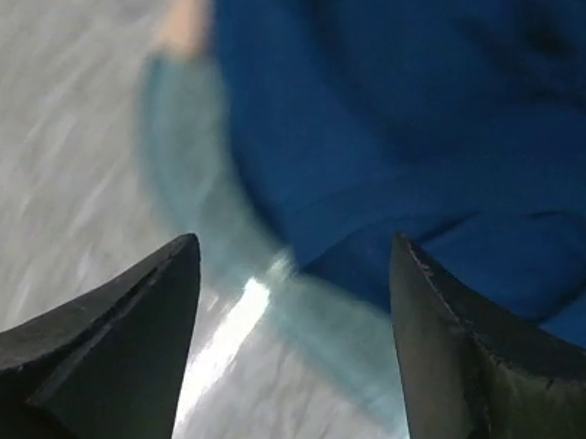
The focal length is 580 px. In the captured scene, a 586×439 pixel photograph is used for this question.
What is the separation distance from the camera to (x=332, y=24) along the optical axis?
223mm

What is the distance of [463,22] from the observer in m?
0.216

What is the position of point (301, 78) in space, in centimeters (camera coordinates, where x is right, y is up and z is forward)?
(0.4, 5.7, 23.0)

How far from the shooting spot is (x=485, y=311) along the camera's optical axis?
0.096 meters

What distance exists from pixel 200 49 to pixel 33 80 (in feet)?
0.567

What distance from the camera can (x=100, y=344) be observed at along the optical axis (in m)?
0.085

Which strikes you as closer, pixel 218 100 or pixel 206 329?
pixel 218 100

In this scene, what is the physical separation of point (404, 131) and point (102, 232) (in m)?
0.212

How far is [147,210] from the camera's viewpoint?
1.149ft

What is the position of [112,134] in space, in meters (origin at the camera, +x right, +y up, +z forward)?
(-0.110, 0.052, 0.352)

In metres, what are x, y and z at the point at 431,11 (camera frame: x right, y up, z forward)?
(0.054, 0.081, 0.217)

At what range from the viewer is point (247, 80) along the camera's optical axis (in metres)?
0.237

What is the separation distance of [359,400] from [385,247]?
11.7cm

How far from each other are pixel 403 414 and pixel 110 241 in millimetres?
199

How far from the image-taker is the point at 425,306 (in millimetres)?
103

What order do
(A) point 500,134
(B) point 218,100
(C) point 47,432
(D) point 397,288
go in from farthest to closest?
(B) point 218,100, (A) point 500,134, (D) point 397,288, (C) point 47,432

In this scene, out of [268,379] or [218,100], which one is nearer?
[218,100]

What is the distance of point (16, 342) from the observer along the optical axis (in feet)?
0.279

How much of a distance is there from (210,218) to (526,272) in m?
0.178

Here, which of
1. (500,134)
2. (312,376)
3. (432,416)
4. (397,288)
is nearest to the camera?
(432,416)

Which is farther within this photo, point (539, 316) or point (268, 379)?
point (268, 379)

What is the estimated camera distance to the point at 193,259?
0.145 meters

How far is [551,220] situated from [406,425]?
5.79 inches
